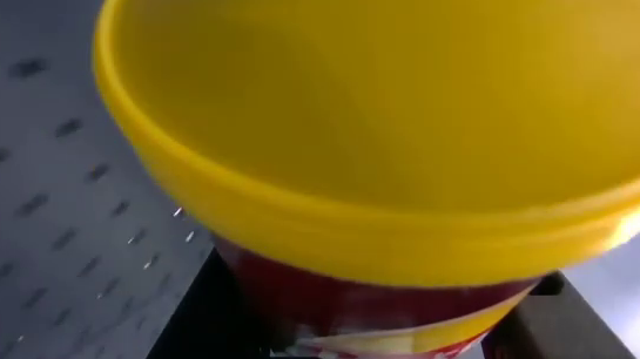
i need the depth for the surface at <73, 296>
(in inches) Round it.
About 9 inches.
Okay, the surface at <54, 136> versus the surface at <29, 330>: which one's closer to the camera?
Should be the surface at <54, 136>.
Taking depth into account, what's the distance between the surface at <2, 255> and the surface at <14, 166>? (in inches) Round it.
roughly 2 inches
